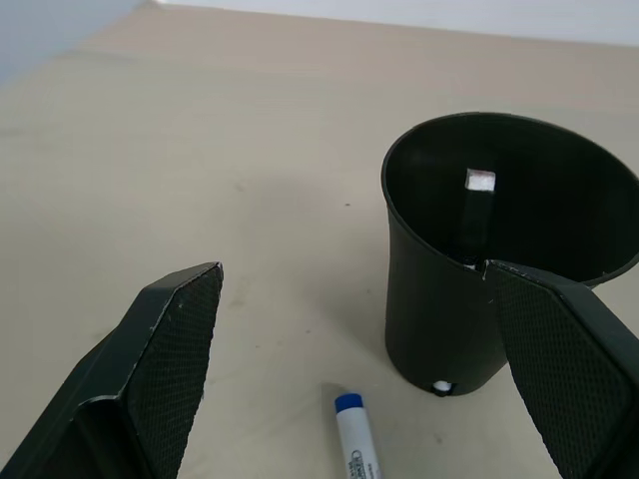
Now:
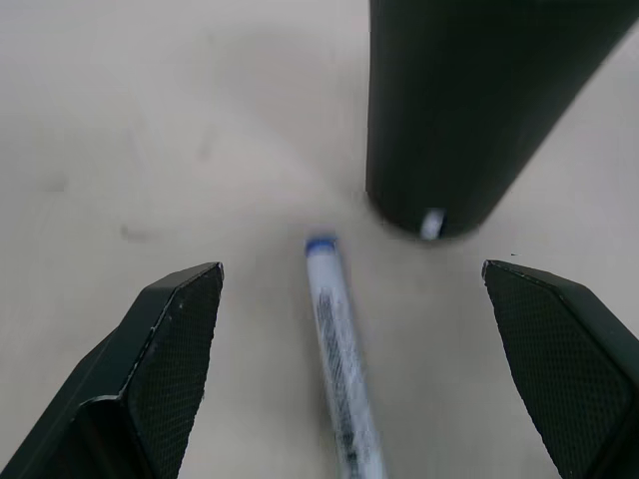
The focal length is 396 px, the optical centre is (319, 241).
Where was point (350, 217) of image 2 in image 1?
[371, 366]
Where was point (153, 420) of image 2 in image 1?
on the gripper
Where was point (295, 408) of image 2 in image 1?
out of view
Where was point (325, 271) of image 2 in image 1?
[355, 428]
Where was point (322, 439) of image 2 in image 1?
out of view
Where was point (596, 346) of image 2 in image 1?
on the gripper
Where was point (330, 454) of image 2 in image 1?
out of view
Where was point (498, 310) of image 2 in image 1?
on the gripper
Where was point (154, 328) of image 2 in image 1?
on the gripper
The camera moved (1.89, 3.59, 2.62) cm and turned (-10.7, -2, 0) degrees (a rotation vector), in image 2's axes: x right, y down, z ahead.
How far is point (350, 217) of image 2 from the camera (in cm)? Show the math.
Match in image 1: (371, 366)
Lens distortion: small
Without the rotation = (371, 366) rotated by (10.7, 2, 0) degrees = (383, 289)
Shift in y = 289 − 217 = 72 px
Pixels from centre = 289 − 241 = 48 px
Depth = (focal length × move down − pixels from centre × move ahead) ÷ shift = (396 × 3.59 − 48 × 2.62) ÷ 72 = (1421.64 − 125.76) ÷ 72 = 1295.88 ÷ 72 = 18.0 cm
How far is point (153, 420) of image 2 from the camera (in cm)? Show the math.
Match in image 1: it moves with the camera, so can't triangulate
Depth by eye ≈ 6.3 cm
